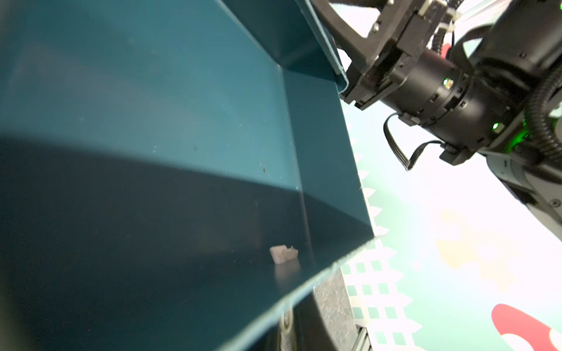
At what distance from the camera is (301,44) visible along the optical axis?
7.12 inches

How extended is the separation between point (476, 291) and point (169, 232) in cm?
69.2

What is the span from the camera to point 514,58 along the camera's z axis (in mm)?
161

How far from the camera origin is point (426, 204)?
1.843 feet

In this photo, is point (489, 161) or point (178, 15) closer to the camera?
point (178, 15)

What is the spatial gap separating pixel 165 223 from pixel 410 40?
0.199 meters

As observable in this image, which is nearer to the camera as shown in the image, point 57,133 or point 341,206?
point 57,133

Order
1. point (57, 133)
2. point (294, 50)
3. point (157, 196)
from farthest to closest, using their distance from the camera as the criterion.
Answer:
point (294, 50) → point (157, 196) → point (57, 133)

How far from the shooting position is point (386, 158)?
2.113ft

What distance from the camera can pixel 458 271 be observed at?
0.496 metres

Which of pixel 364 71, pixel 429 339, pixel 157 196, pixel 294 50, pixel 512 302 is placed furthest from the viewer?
pixel 429 339

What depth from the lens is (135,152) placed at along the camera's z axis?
0.075m

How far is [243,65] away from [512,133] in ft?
0.778

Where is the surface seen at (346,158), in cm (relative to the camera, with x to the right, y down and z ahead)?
(5.7, -1.0, 17.8)

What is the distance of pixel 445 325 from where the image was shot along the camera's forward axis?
492mm

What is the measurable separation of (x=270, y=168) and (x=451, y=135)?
178 mm

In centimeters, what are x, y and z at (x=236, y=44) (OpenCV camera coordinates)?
(-3.5, -8.9, 14.7)

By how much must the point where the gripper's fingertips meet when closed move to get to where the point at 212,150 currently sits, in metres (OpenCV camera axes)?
(-0.039, -0.061, 0.012)

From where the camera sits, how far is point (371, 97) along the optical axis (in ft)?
0.639

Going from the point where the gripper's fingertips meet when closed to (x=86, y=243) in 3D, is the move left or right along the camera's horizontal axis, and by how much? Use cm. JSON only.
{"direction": "left", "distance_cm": 6.1}

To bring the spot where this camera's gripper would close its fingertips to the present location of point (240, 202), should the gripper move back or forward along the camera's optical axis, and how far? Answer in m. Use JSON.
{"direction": "forward", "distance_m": 0.023}

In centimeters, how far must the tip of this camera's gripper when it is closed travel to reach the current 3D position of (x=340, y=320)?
51.1

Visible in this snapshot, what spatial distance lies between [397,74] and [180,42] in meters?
0.154

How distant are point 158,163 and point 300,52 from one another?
163 millimetres

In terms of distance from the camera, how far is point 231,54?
139mm

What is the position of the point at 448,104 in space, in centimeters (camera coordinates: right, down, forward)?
(15.0, -5.6, 17.9)

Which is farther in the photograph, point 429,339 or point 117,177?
point 429,339
